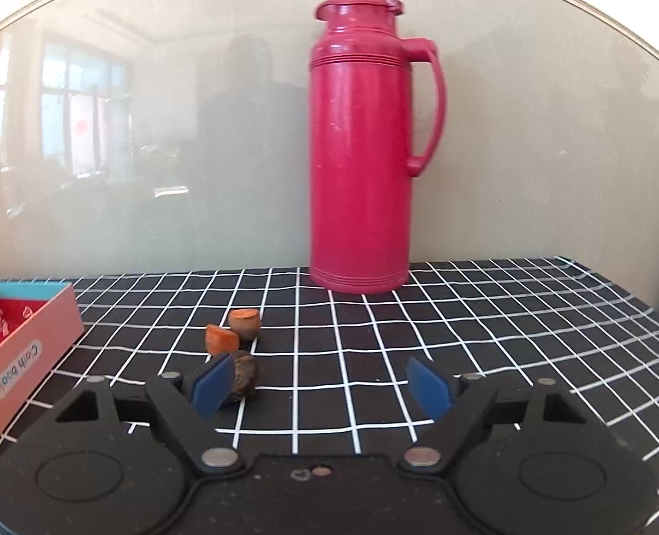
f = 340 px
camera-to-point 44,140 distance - 40.8 centimetres.
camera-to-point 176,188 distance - 46.6 centimetres.
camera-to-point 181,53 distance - 39.9 centimetres.
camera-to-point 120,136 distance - 43.0 centimetres.
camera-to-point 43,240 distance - 46.3 centimetres.
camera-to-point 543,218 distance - 52.3 centimetres.
